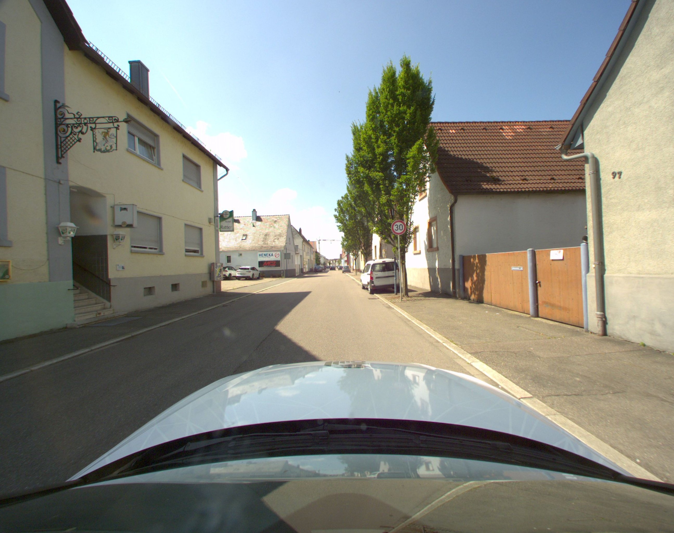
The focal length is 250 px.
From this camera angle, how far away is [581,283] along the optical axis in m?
5.13

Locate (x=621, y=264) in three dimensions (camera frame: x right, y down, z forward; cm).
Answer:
(485, 0, 437)

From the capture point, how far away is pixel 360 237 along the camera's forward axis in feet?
80.6

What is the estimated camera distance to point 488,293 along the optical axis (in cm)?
833

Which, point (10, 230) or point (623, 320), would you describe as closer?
point (623, 320)

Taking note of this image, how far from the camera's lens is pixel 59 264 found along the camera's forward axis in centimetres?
686

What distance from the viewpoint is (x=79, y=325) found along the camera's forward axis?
7.00 metres

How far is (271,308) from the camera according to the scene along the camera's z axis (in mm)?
9348

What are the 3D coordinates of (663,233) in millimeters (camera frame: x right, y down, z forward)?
(4846, -469, 3797)

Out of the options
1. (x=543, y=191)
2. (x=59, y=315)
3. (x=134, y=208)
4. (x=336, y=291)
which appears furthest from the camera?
(x=336, y=291)

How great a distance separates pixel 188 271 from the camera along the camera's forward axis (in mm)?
12790

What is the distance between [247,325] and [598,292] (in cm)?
762

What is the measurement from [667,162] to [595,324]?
2.78 meters

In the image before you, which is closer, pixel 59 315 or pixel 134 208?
pixel 59 315

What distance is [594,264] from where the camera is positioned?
4.69m

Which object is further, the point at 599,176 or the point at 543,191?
the point at 543,191

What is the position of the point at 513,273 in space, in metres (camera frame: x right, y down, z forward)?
(4.89, 0.25, 7.17)

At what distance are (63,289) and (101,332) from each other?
1965 mm

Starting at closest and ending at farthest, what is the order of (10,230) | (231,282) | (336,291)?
(10,230) < (336,291) < (231,282)

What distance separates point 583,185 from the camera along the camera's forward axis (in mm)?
4897

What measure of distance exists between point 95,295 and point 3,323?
2.76 metres

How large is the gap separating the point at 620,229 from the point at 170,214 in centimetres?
1461

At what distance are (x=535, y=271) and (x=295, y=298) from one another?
367 inches
